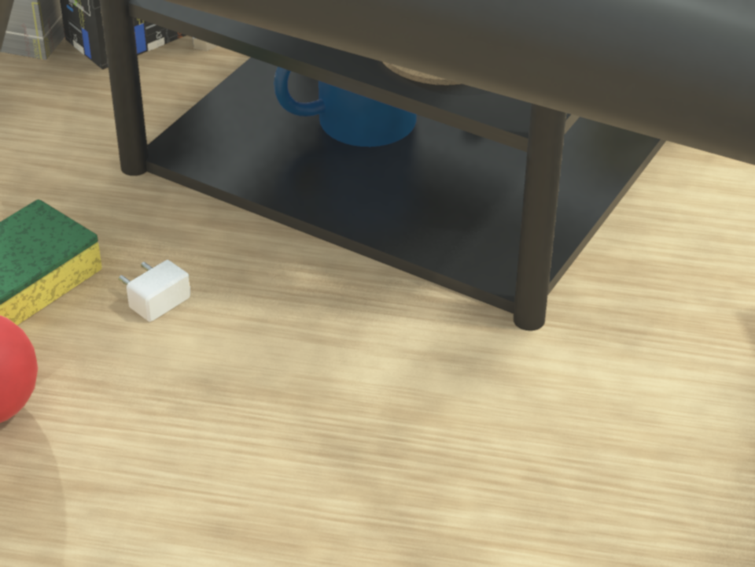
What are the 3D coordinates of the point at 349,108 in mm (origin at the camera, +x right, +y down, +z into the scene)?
(-20, -126, 1151)

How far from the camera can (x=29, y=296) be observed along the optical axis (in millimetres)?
1032

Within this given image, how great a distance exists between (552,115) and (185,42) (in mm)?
459

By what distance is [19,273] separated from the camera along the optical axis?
103.0 centimetres

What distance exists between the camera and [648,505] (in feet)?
3.040

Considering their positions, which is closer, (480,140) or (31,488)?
(31,488)

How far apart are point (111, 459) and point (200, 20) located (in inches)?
11.79

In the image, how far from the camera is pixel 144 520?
91.5cm

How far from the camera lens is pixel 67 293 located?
3.485 feet

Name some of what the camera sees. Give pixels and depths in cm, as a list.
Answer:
- charger (157, 289): 103.2 cm

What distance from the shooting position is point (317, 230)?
3.617 ft

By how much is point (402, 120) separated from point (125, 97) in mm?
202

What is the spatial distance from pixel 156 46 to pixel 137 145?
0.169 m

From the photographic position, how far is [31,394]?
961 mm

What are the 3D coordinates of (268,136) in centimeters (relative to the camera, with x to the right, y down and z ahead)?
(-8.1, -10.8, 117.9)

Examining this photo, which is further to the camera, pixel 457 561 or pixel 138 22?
pixel 138 22

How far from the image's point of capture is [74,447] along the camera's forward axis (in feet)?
3.142

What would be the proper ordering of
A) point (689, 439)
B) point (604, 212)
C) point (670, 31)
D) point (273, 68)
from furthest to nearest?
point (273, 68), point (604, 212), point (689, 439), point (670, 31)
